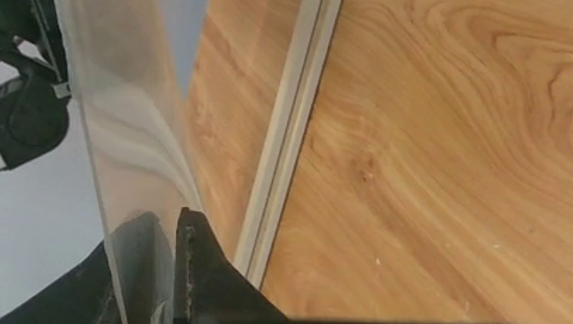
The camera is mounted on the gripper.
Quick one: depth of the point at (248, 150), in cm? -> 55.4
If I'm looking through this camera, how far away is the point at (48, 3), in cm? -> 37.8
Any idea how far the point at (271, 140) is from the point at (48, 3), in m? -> 0.213
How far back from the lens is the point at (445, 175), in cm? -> 31.9
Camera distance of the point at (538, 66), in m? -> 0.274
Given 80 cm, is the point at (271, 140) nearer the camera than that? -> Yes.
